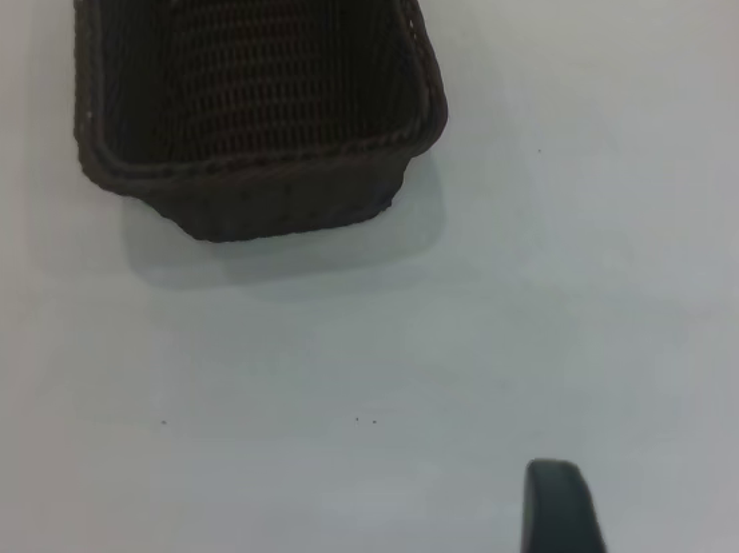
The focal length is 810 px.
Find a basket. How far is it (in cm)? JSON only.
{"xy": [266, 160], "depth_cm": 42.8}
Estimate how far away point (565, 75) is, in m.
0.606
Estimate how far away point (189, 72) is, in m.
0.587
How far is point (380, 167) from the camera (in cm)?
44.7
